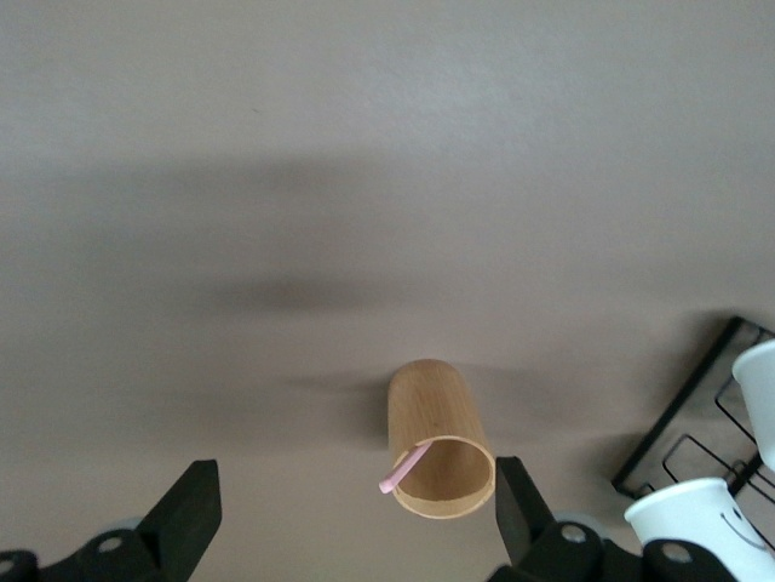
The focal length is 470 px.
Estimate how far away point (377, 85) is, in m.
0.380
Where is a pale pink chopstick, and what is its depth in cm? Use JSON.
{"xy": [400, 472], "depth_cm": 34.8}
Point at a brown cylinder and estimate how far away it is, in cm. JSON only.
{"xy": [431, 406], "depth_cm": 38.3}
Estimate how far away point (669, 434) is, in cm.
49.0
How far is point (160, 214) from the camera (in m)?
0.410
